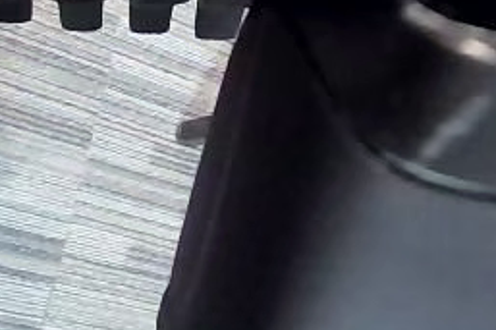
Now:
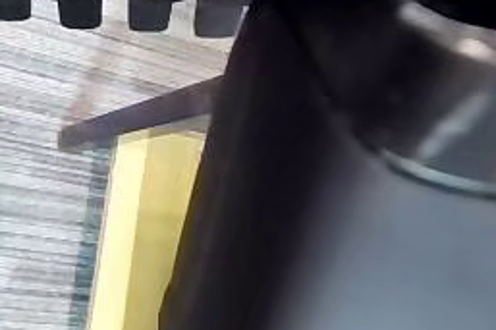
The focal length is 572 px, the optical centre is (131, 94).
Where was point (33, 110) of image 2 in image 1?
[159, 102]
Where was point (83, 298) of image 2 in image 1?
hidden
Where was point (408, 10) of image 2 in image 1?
on the gripper
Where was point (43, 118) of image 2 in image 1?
[167, 110]
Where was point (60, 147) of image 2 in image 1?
[180, 139]
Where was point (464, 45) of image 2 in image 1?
on the gripper
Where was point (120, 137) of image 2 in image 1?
hidden
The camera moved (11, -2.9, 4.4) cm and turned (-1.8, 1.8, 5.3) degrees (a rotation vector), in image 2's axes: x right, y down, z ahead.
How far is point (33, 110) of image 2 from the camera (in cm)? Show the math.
Match in image 1: (159, 102)
Lens distortion: small
Without the rotation = (159, 102) rotated by (1.8, -1.8, -5.3) degrees = (141, 82)
Disparity in x = 141 - 33 = 108 px
Pixels from centre = 141 - 131 = 10 px
Depth = (focal length * move right - pixels from centre * move ahead) / disparity = (572 * 11 - 10 * 4.4) / 108 = (6292 - 44) / 108 = 6248 / 108 = 57.9 cm
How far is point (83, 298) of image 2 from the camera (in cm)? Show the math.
Match in image 1: hidden, so can't triangulate
Depth by eye ≈ 58.4 cm
